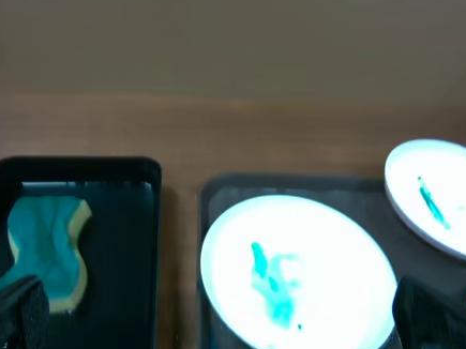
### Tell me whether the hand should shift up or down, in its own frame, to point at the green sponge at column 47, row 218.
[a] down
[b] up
a

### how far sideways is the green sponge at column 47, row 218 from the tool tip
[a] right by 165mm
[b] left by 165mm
b

